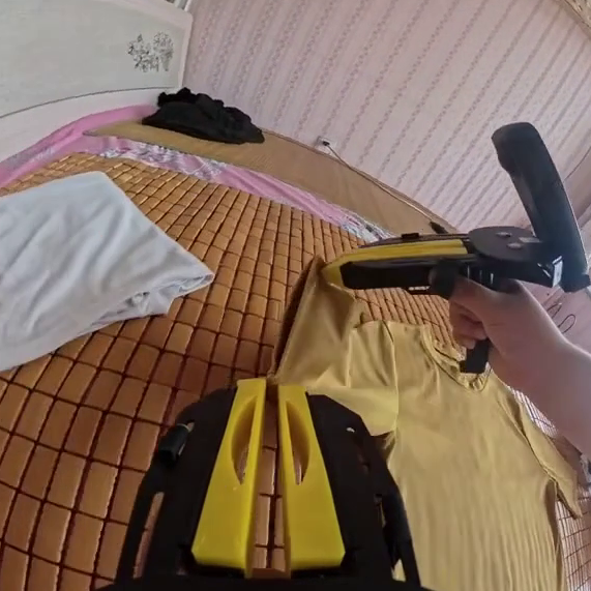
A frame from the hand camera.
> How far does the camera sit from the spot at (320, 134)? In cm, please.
Around 148.0 cm.
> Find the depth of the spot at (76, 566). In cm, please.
Around 9.2 cm.
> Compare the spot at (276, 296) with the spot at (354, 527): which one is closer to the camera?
The spot at (354, 527).
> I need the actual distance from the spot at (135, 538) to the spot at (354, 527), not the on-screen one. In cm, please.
Around 5.5 cm.
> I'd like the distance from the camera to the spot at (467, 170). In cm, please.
Around 151.1 cm.
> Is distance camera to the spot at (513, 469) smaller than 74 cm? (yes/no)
Yes.
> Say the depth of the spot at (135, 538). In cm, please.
Around 4.6 cm.
